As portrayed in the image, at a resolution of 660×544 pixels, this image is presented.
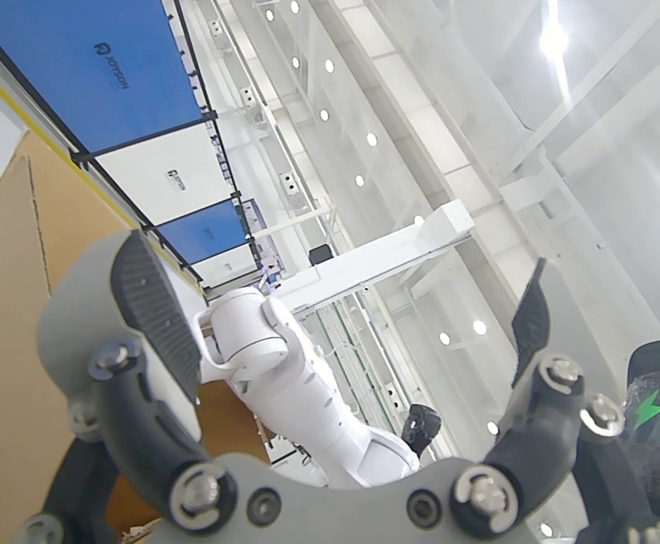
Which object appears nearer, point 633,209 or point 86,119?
point 86,119

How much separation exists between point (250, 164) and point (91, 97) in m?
5.243

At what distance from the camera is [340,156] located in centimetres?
854.2

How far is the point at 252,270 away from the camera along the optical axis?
6.358 meters

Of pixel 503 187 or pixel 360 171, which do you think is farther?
pixel 360 171

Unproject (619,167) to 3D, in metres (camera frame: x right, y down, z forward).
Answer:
(3.500, -1.245, 4.289)

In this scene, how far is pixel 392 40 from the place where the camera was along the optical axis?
6.418 metres

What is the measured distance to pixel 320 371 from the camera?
1.731 feet

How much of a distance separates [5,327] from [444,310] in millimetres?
7734

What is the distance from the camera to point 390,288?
27.854 feet

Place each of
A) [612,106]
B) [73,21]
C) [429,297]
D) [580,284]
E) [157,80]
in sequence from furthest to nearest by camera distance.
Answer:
[429,297] → [580,284] → [612,106] → [157,80] → [73,21]

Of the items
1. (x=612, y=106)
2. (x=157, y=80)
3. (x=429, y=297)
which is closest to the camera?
(x=157, y=80)

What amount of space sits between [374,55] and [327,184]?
117.38 inches

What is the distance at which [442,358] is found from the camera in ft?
25.990

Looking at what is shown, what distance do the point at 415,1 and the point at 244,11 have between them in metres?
4.635

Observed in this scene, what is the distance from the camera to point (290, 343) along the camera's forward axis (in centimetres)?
48.6

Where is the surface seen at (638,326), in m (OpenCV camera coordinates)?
(3.910, 0.714, 4.613)

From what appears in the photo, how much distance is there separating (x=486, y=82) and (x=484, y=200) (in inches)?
70.65

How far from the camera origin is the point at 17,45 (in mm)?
2061

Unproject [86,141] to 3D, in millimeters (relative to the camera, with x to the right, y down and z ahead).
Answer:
(-1901, -1008, 2875)

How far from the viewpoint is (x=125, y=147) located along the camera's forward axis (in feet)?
10.096

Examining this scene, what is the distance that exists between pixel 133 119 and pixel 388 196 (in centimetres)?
548.1

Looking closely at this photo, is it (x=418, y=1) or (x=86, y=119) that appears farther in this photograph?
(x=418, y=1)
